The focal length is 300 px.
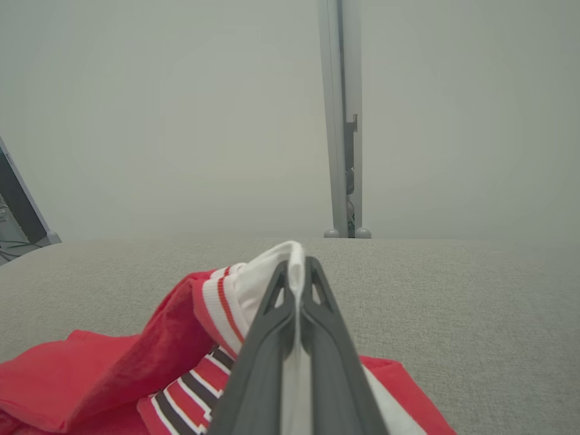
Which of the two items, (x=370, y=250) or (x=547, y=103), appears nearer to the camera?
(x=370, y=250)

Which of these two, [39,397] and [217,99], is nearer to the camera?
[39,397]

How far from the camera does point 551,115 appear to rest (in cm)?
53.3

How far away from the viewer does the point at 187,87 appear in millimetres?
695

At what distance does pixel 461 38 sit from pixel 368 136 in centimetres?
22.5

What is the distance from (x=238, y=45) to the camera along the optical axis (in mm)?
635

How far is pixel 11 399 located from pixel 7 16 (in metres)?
0.956

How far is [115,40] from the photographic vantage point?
69.2 centimetres

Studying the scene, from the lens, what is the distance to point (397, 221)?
0.697m

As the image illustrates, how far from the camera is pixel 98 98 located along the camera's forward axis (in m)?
0.760

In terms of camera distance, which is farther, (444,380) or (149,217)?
(149,217)

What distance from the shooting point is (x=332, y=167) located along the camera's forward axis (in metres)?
0.687

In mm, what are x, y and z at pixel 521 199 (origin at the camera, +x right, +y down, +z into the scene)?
(475, -37, 601)

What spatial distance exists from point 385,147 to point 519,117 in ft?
0.798

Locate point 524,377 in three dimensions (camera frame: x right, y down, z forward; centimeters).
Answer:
(17.0, 11.6, 20.0)

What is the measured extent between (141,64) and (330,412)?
32.55 inches

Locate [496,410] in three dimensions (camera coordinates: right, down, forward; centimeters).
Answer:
(13.8, 12.8, 18.2)

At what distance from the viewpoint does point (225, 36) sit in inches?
24.94

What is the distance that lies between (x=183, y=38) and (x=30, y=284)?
55.1 centimetres

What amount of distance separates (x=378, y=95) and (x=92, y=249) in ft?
2.007

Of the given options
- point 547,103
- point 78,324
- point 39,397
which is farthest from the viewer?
point 547,103

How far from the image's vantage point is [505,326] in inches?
9.65

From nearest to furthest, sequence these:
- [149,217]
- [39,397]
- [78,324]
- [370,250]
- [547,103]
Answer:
[39,397] < [78,324] < [370,250] < [547,103] < [149,217]
